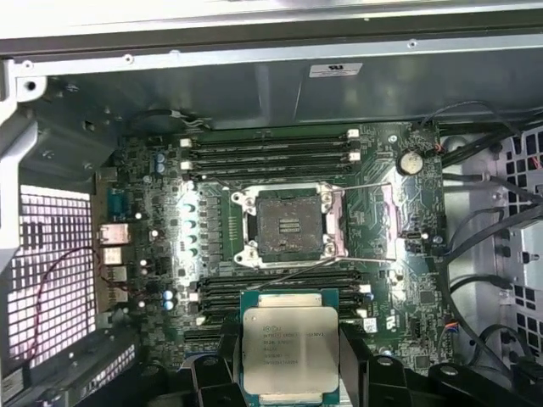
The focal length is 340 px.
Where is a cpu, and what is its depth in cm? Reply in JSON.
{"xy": [290, 351], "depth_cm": 15.0}
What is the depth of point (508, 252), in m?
0.32
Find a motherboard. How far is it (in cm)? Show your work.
Pixel: (399, 281)
Endpoints: (116, 254), (444, 247)
Size in pixels = √((444 - 116)² + (254 - 247)²) = 328 px
Physical size ≈ 29.2 cm
Depth = focal length × physical size / size in pixels = 340 × 29.2 / 328 = 30.3 cm
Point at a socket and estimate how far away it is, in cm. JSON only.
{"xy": [290, 227], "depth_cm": 30.7}
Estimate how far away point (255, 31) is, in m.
0.16
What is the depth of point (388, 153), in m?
0.31
